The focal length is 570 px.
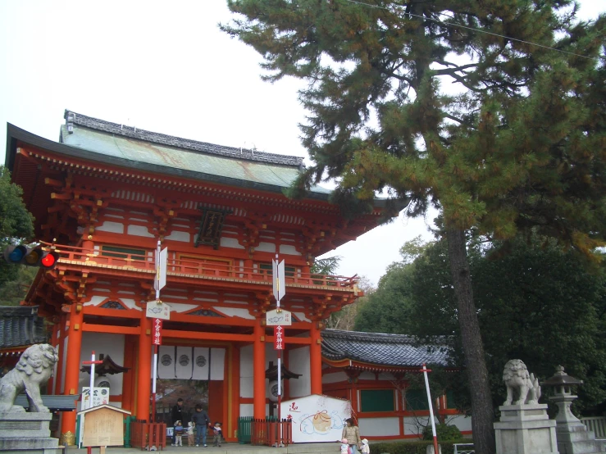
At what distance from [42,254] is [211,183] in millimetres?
6473

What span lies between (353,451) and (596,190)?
25.9 feet

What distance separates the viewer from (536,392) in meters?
12.8

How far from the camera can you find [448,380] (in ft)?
55.9

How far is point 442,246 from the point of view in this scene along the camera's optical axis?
17.7 meters

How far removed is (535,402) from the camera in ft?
41.6

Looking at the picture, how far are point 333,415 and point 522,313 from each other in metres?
5.84

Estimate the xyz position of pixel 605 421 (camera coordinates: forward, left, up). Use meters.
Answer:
(18.12, -9.63, -6.20)

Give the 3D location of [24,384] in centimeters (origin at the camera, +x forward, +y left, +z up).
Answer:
(903, 442, -250)

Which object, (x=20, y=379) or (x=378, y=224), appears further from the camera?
(x=378, y=224)

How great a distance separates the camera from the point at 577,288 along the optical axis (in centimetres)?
1516

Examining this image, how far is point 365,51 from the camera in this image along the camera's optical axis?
517 inches

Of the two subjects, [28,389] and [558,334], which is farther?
[558,334]

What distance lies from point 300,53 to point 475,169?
19.8 feet

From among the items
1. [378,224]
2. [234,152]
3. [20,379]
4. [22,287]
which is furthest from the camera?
[22,287]

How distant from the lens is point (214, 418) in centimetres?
1736

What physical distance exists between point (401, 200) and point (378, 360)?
7.35m

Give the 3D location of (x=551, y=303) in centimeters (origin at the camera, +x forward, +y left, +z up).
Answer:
(1520, -663, -205)

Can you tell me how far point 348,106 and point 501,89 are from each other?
147 inches

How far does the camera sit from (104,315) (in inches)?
577

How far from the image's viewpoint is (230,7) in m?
14.8

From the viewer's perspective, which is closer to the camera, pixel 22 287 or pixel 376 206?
pixel 376 206

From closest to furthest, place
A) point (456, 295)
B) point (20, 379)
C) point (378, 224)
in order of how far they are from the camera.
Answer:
point (20, 379), point (456, 295), point (378, 224)
